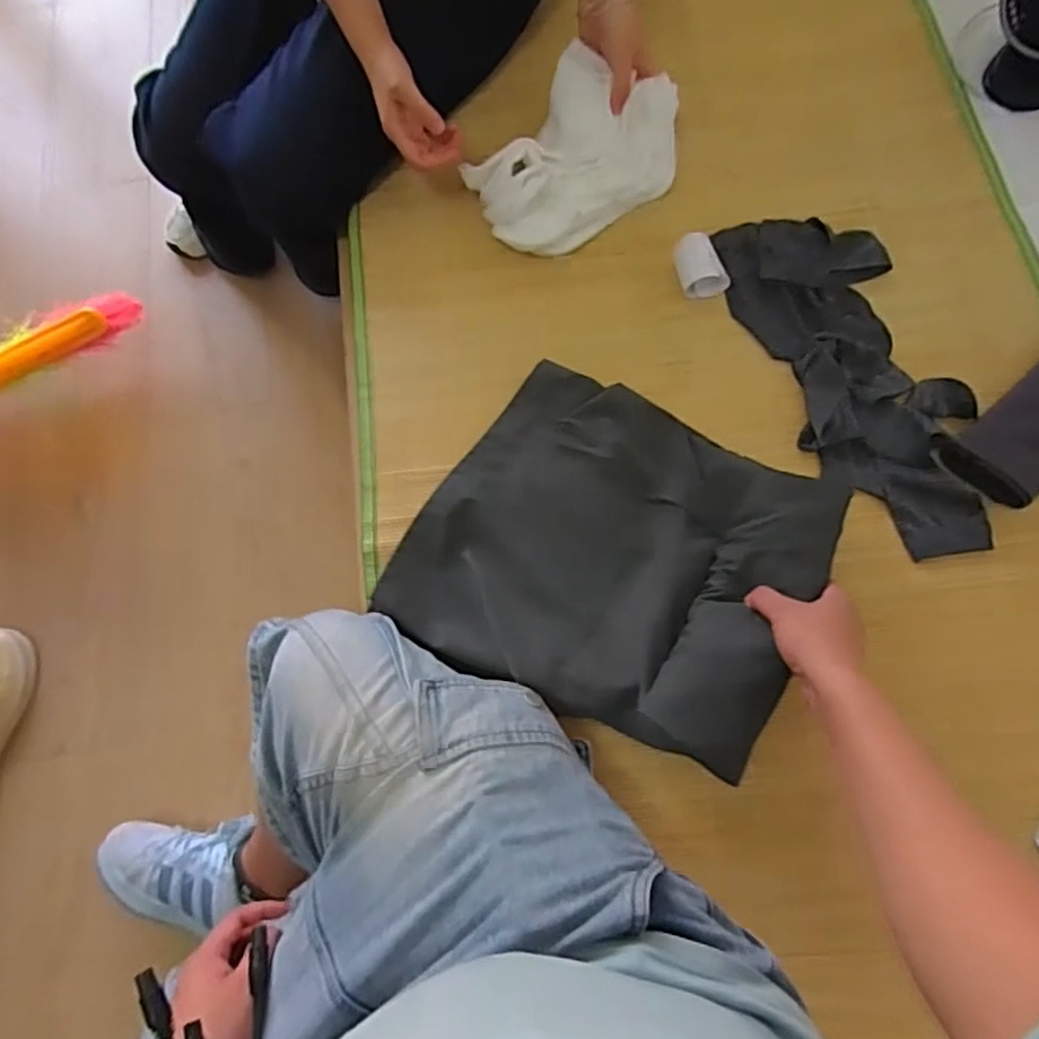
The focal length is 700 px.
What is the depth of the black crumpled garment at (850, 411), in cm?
71.8
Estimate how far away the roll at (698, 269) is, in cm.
76.6
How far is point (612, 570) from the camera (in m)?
0.61
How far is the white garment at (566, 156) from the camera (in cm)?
78.5
